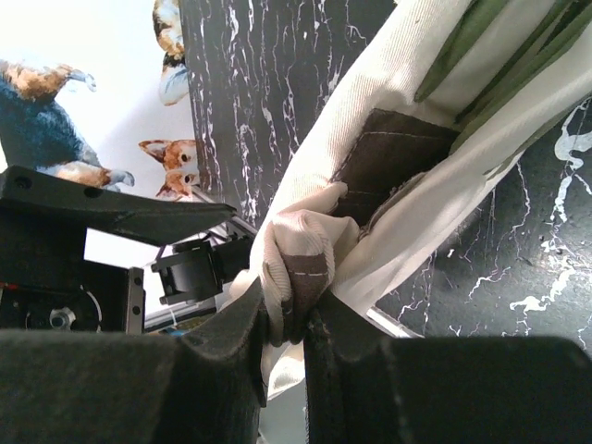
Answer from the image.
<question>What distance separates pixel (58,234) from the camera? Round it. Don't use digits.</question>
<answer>twenty-one centimetres</answer>
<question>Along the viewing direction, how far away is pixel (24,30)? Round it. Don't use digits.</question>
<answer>fifty-nine centimetres</answer>
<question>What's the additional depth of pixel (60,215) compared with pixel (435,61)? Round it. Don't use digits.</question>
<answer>nine centimetres</answer>
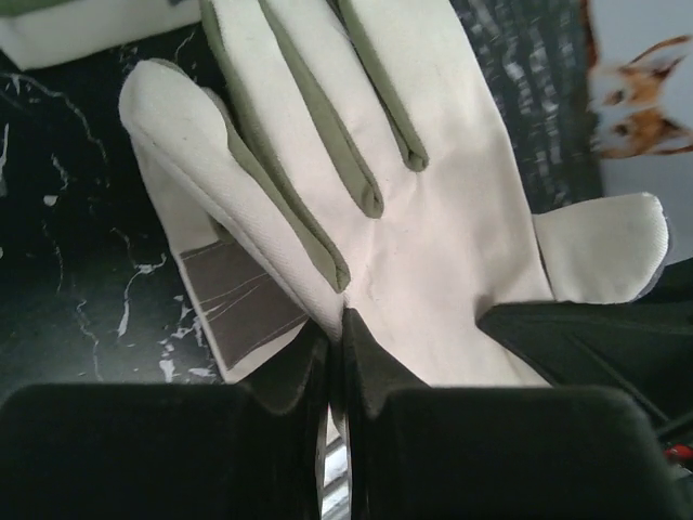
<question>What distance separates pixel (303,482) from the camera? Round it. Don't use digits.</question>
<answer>seven centimetres</answer>
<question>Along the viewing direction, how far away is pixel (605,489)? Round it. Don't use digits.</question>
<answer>three centimetres</answer>
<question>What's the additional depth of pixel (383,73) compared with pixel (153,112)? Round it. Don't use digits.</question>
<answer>five centimetres</answer>
